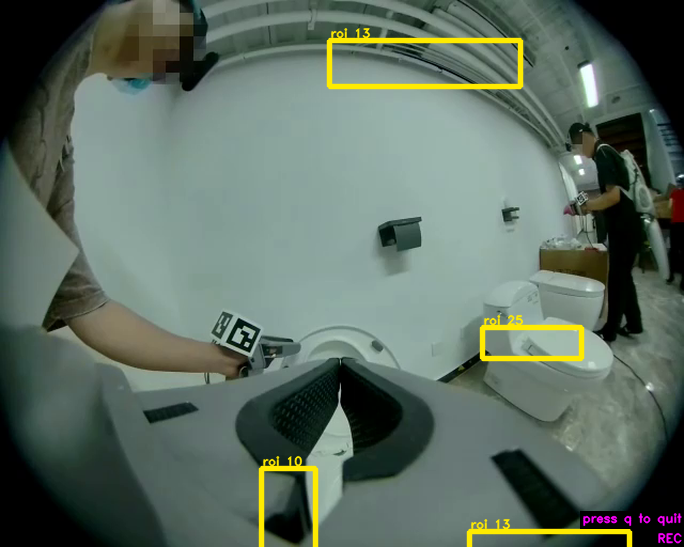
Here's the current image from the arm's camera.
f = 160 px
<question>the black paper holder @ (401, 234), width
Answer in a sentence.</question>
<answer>In reality, the black paper holder @ (401, 234) is 12.9 cm wide.</answer>
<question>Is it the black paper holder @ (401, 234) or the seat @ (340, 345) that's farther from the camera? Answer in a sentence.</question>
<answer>Ranking the black paper holder @ (401, 234) and the seat @ (340, 345) by depth, the farther comes out as the black paper holder.</answer>
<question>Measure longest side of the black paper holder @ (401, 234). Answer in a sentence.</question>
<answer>Taking its longest dimension, the black paper holder @ (401, 234) measures about 18.3 cm.</answer>
